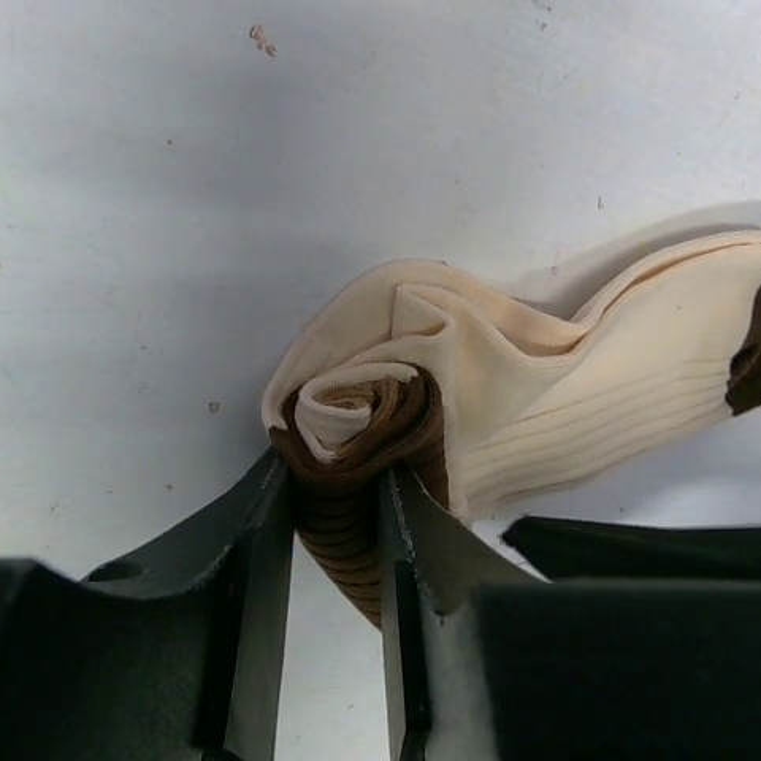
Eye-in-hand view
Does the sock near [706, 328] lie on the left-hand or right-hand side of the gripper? To bring the tool in line with the sock near [706, 328], nudge it right.
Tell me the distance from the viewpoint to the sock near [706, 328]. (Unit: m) The depth at the sock near [706, 328] is 0.21 meters.
